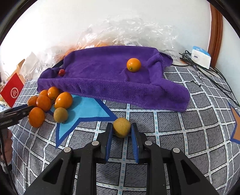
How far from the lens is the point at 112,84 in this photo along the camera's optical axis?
13.5 cm

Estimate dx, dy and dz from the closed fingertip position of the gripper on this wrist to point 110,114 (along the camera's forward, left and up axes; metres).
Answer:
(0.013, 0.019, 0.017)

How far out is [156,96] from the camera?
128mm

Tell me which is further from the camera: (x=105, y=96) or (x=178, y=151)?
(x=105, y=96)

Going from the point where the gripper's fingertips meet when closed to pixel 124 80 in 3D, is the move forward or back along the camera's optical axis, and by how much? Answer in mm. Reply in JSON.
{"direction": "forward", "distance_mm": 51}

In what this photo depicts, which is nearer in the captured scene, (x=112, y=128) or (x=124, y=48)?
(x=112, y=128)

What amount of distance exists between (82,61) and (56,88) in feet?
0.553

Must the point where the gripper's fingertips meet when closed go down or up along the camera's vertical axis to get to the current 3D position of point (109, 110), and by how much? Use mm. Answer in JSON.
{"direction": "up", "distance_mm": 24}

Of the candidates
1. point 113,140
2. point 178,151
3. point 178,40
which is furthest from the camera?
point 178,40

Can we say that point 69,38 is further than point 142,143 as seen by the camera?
Yes

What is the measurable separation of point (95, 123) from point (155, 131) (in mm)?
88

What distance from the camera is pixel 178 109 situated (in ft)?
0.425

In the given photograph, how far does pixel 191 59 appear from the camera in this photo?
0.257 m

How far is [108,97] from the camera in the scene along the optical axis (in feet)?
0.509

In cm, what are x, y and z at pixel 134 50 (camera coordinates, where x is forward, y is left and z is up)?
(26.0, -4.1, 16.4)

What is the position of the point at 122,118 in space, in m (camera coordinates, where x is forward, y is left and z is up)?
(0.117, -0.001, -0.021)

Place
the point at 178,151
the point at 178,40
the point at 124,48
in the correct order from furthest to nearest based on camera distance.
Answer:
1. the point at 178,40
2. the point at 124,48
3. the point at 178,151

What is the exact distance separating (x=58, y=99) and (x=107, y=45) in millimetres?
298

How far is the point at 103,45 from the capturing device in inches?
12.56

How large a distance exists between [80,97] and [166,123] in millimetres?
163

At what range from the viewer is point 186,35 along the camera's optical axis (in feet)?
0.922

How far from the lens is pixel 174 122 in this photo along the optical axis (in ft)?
0.394

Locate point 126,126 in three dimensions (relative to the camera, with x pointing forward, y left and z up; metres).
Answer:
(0.109, -0.006, -0.029)

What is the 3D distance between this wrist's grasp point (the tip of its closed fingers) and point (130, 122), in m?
0.014

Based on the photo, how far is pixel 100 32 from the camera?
0.316 meters

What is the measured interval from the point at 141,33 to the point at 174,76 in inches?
9.10

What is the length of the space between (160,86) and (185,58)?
27.8cm
